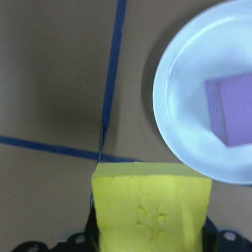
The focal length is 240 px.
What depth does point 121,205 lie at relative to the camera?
0.403 ft

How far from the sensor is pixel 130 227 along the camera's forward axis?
124 mm

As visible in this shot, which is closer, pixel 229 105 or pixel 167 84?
pixel 229 105

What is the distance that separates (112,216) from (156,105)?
0.155 meters

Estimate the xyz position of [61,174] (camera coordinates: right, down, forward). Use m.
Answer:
(-0.079, 0.058, 0.295)

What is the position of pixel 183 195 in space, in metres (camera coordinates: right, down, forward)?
(0.029, 0.035, 0.121)

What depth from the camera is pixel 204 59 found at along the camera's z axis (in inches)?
9.91

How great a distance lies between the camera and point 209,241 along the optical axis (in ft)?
0.381

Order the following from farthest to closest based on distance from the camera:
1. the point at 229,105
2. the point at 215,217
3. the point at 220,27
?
the point at 215,217, the point at 220,27, the point at 229,105

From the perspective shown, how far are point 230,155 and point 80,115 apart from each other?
0.567 ft

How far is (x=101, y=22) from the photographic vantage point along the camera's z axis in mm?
261

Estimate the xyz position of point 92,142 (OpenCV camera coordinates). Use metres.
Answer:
(-0.040, 0.019, 0.284)

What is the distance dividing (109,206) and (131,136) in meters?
0.158

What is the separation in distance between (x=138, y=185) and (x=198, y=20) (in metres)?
0.192

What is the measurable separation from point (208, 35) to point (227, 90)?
0.275 ft

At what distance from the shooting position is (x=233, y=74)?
9.88 inches

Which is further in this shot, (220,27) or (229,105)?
(220,27)

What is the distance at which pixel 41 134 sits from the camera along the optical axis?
11.45 inches

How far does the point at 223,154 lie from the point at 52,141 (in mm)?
197

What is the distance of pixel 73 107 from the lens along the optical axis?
281 mm

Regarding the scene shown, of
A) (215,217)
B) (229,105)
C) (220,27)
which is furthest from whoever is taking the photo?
(215,217)

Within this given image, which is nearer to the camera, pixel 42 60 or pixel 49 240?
pixel 42 60

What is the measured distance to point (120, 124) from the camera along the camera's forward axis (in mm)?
277
